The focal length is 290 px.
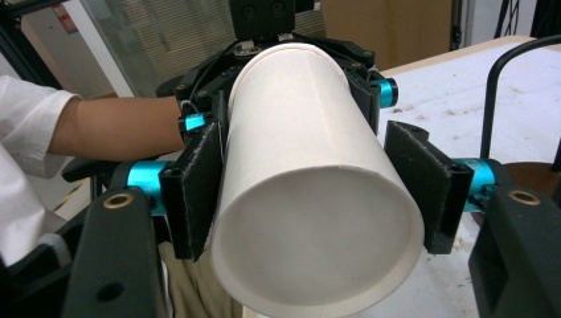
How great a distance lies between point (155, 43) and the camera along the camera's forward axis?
211.9cm

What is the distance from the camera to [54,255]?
0.065 m

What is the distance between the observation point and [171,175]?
7.0 centimetres

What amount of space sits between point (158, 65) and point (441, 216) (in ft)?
8.092

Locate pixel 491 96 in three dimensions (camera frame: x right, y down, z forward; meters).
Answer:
(0.155, -0.046, 0.210)

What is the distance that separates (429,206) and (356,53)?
0.118 m

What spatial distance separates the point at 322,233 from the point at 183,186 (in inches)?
1.46

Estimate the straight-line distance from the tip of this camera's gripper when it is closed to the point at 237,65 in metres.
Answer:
0.113

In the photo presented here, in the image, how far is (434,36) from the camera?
177.4 centimetres

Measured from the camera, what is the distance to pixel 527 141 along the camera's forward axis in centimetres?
30.7

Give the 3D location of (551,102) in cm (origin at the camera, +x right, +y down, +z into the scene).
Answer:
(33.2, -6.8, 35.1)

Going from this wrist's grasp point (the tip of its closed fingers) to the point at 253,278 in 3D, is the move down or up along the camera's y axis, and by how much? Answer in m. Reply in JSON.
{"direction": "down", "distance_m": 0.026}

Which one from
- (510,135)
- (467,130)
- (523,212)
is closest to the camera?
(523,212)

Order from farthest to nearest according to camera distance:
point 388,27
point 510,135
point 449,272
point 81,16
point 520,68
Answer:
point 81,16 → point 388,27 → point 520,68 → point 510,135 → point 449,272

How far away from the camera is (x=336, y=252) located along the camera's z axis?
0.077 meters

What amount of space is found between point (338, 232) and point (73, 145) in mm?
403

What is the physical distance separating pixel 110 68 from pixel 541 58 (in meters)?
2.490

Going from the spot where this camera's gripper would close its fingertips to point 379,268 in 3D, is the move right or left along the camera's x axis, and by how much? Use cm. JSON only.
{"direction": "right", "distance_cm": 1.8}

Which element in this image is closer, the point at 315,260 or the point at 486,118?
the point at 315,260

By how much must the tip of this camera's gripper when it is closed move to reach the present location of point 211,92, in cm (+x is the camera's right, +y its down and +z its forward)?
(-4.7, -4.3, 4.5)

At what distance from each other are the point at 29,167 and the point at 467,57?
0.709 meters

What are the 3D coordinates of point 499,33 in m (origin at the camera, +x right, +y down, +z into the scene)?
(0.865, -0.492, 1.126)

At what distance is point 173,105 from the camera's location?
349mm

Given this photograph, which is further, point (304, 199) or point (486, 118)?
point (486, 118)

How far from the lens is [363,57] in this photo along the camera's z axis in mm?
166

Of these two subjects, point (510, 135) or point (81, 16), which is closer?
point (510, 135)

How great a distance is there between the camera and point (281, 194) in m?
0.069
